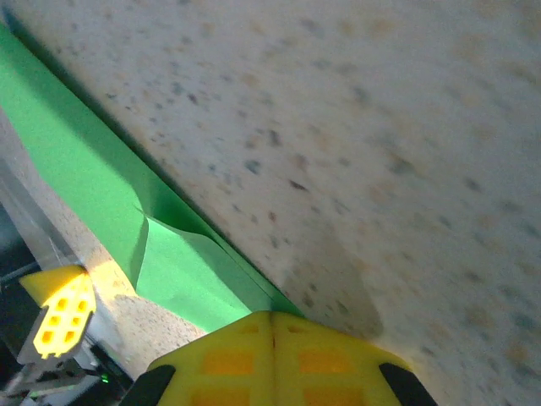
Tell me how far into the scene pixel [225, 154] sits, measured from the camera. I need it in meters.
0.075 meters

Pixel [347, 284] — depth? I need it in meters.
0.067 meters

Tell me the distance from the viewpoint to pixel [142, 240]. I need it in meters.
0.129 meters

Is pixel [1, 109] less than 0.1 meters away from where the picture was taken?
nope

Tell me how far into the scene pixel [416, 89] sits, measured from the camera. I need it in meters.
0.042 meters

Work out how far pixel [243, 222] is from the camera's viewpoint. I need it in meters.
0.082 meters

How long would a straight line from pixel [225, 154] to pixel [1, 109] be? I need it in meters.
0.220 meters

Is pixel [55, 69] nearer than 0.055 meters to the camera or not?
nope

